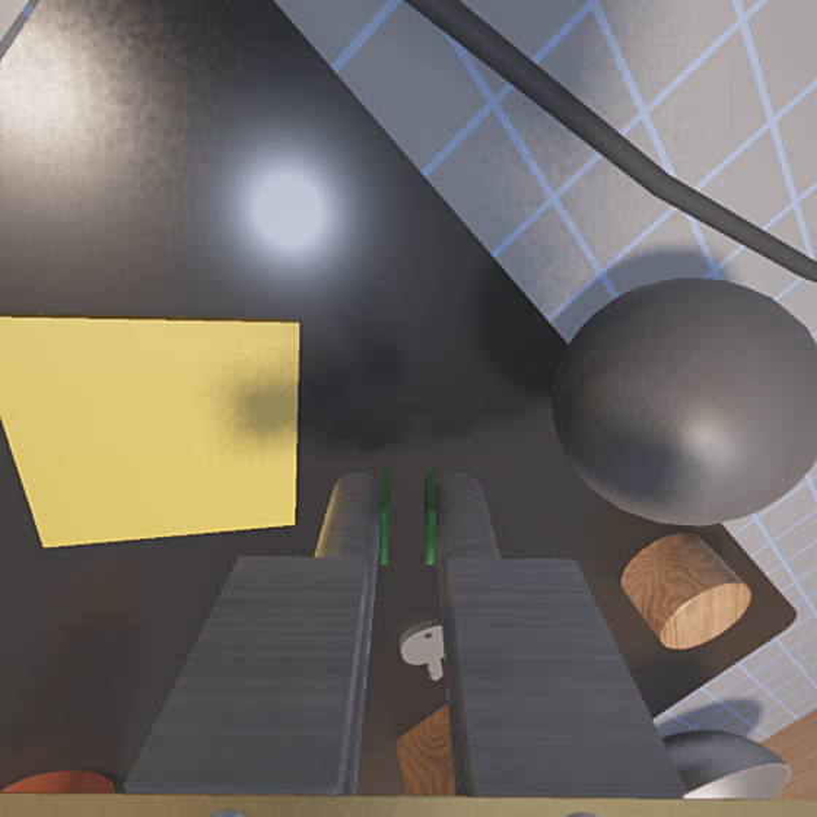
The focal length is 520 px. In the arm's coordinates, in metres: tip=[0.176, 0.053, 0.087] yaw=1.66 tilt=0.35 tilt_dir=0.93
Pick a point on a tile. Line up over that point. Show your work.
Tile: pixel (150, 422)
Where the gripper would land: (382, 428)
Offset right in the picture: about -0.063 m
Offset up in the picture: about 0.016 m
Picture right, in the arm's axes = (cos(yaw), sin(yaw)) = (cos(1.66), sin(1.66)) = (-0.089, 0.996)
Picture up, in the arm's axes = (-sin(yaw), cos(yaw)) = (-0.996, -0.089)
Move = offset right * picture right + offset up * picture up = -0.063 * (-0.089, 0.996) + 0.016 * (-0.996, -0.089) = (-0.010, -0.064) m
New position = tip + move = (0.176, 0.053) + (-0.010, -0.064) = (0.166, -0.011) m
Length of the move = sqrt((-0.010)^2 + (-0.064)^2) = 0.065 m
Lined up already (within 0.02 m)? 0.065 >= 0.02, so no
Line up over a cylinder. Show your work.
Cylinder: pixel (684, 590)
Where the gripper would land: (382, 428)
Offset right in the picture: about 0.123 m
Offset up in the picture: about -0.088 m
Picture right, in the arm's axes = (cos(yaw), sin(yaw)) = (cos(1.66), sin(1.66)) = (-0.089, 0.996)
Picture up, in the arm's axes = (-sin(yaw), cos(yaw)) = (-0.996, -0.089)
Move = offset right * picture right + offset up * picture up = 0.123 * (-0.089, 0.996) + (-0.088) * (-0.996, -0.089) = (0.077, 0.130) m
New position = tip + move = (0.176, 0.053) + (0.077, 0.130) = (0.253, 0.183) m
Length of the move = sqrt(0.077^2 + 0.130^2) = 0.151 m
Lined up already (within 0.02 m)? 0.151 >= 0.02, so no
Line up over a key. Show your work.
Key: pixel (425, 647)
Where the gripper would land: (382, 428)
Offset right in the picture: about 0.016 m
Offset up in the picture: about -0.119 m
Picture right, in the arm's axes = (cos(yaw), sin(yaw)) = (cos(1.66), sin(1.66)) = (-0.089, 0.996)
Picture up, in the arm's axes = (-sin(yaw), cos(yaw)) = (-0.996, -0.089)
Move = offset right * picture right + offset up * picture up = 0.016 * (-0.089, 0.996) + (-0.119) * (-0.996, -0.089) = (0.117, 0.027) m
New position = tip + move = (0.176, 0.053) + (0.117, 0.027) = (0.293, 0.080) m
Length of the move = sqrt(0.117^2 + 0.027^2) = 0.120 m
Lined up already (within 0.02 m)? 0.120 >= 0.02, so no
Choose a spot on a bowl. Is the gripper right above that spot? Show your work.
Bowl: pixel (725, 759)
Where the gripper would land: (382, 428)
Offset right in the picture: about 0.213 m
Offset up in the picture: about -0.277 m
Picture right, in the arm's axes = (cos(yaw), sin(yaw)) = (cos(1.66), sin(1.66)) = (-0.089, 0.996)
Picture up, in the arm's axes = (-sin(yaw), cos(yaw)) = (-0.996, -0.089)
Move = offset right * picture right + offset up * picture up = 0.213 * (-0.089, 0.996) + (-0.277) * (-0.996, -0.089) = (0.257, 0.237) m
New position = tip + move = (0.176, 0.053) + (0.257, 0.237) = (0.433, 0.290) m
Length of the move = sqrt(0.257^2 + 0.237^2) = 0.350 m
Lined up (within 0.02 m)? 0.350 >= 0.02, so no
